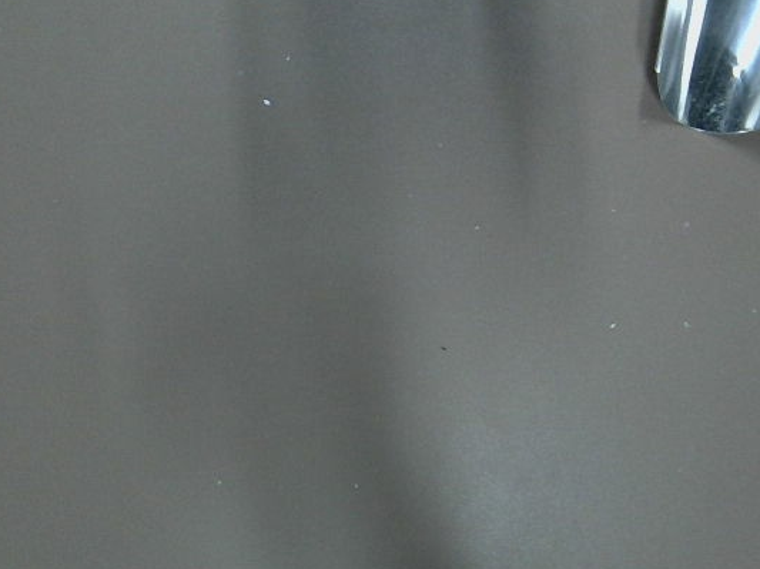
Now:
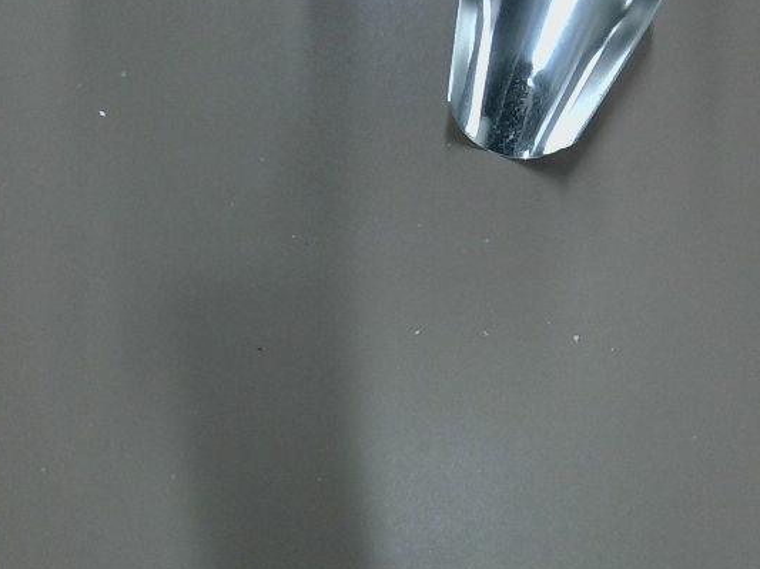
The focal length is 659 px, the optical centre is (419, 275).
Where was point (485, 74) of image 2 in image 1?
[695, 45]
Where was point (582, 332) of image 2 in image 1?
out of view
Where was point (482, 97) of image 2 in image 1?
[689, 69]
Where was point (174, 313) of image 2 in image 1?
[351, 313]
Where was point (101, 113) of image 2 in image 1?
[265, 101]
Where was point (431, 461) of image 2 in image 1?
[629, 461]
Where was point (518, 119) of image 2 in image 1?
[722, 93]
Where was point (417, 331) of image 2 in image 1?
[612, 324]
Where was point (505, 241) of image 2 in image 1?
[707, 225]
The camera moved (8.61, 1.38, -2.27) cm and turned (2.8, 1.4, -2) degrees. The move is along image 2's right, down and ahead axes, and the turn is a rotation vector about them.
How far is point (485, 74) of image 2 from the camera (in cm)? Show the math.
Match in image 1: (695, 45)
Lens distortion: small
With the camera's turn undone = (695, 45) rotated by (-2.8, -1.4, 2) degrees = (679, 92)
Disparity in x = 679 − 485 = 194 px
Pixels from centre = 679 − 419 = 260 px
Depth = (focal length × move right − pixels from centre × move ahead) ÷ disparity = (659 × 8.61 − 260 × (-2.27)) ÷ 194 = (5673.99 − (-590.2)) ÷ 194 = 6264.19 ÷ 194 = 32.3 cm
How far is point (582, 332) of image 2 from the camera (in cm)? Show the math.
Match in image 1: out of view, so can't triangulate
Depth ≈ 34.4 cm
